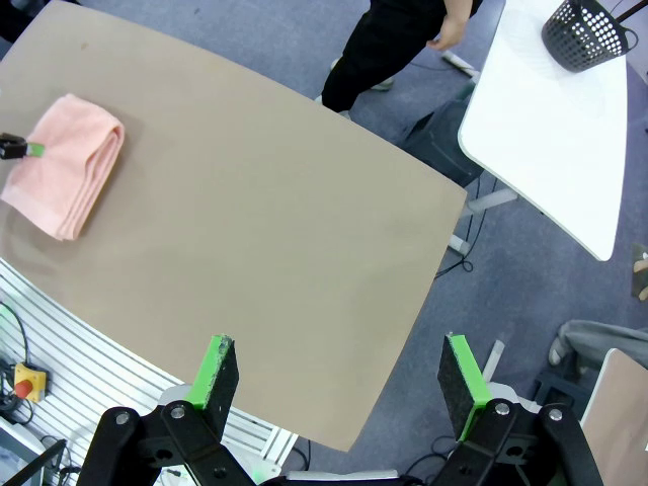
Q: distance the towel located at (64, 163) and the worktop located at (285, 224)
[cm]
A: About 44.5cm, straight-line.
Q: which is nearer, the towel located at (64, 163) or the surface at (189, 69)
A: Pretty sure it's the towel located at (64, 163).
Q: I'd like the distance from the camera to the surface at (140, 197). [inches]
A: It's about 24.8in away.
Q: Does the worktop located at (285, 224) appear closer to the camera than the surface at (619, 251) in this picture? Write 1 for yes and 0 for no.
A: 1
